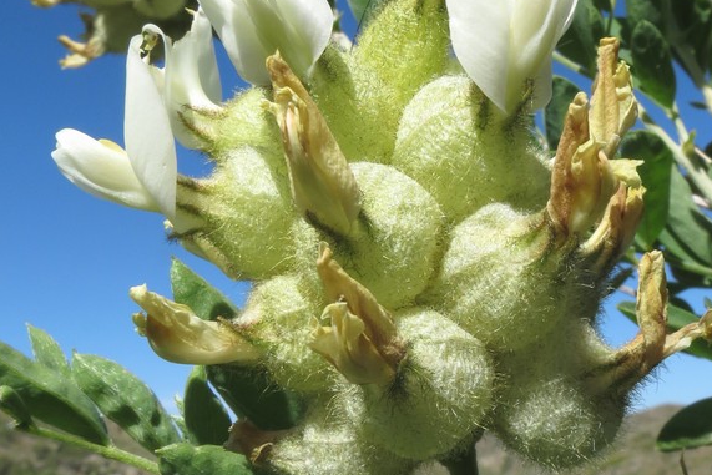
Does the fuzzy seed pod at 469,150 surpass 0.85 inches in width?

No

Work out how far the white flower petal at 479,3 is from the camera's viewpoint. I need it in inches. No need to be exact.

About 5 inches

